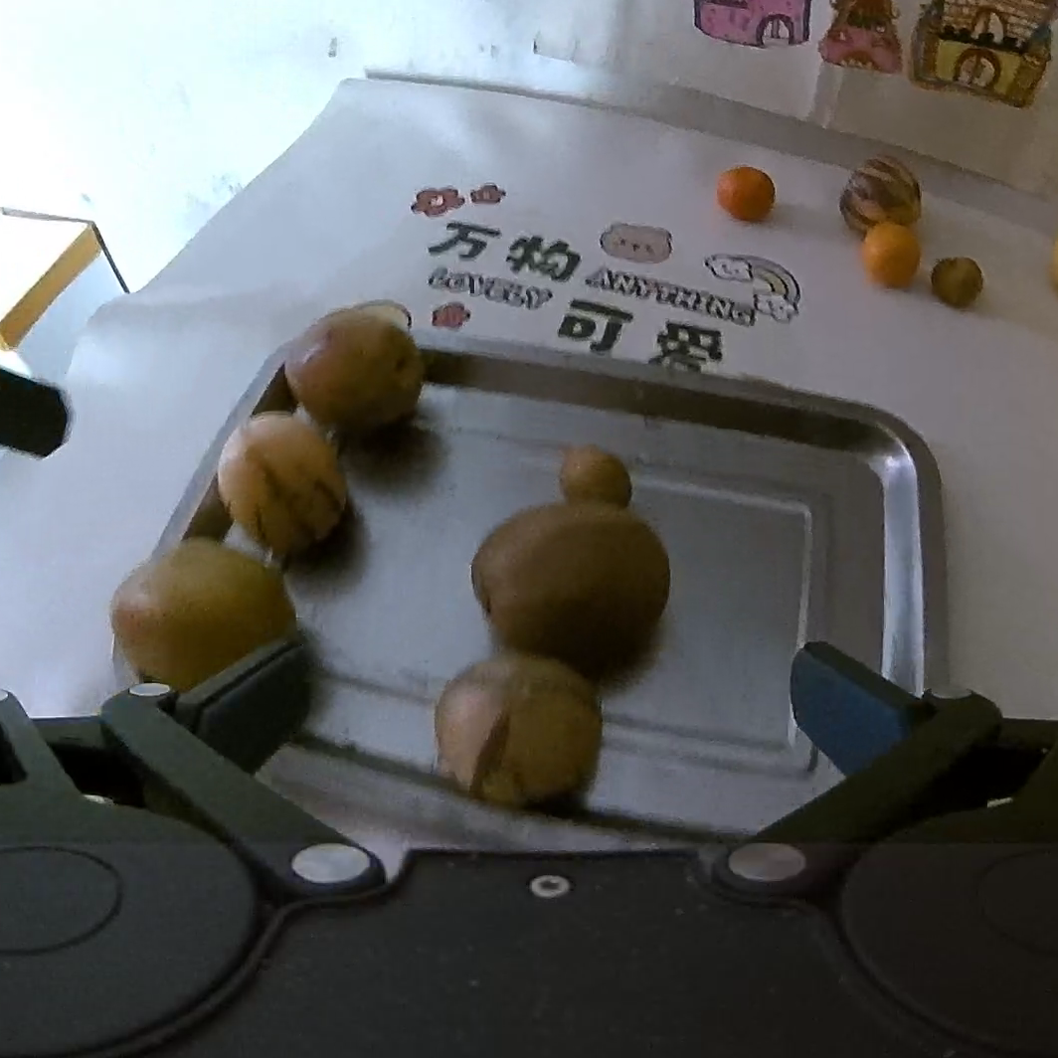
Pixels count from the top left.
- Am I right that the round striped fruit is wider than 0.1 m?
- No
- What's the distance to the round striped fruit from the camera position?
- 0.202 m, roughly.
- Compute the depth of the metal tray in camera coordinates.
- Roughly 0.287 m from the viewpoint.
